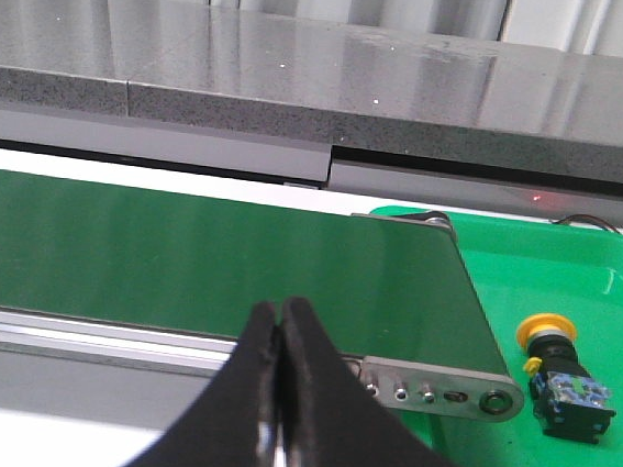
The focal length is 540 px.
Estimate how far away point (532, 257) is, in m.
0.515
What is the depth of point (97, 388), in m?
0.300
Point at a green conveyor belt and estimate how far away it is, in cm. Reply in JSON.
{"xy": [197, 256], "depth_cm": 34.0}
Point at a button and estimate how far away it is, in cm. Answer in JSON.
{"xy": [558, 365], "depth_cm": 34.0}
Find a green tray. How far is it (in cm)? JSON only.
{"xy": [503, 274], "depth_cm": 48.8}
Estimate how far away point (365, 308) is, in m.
0.310
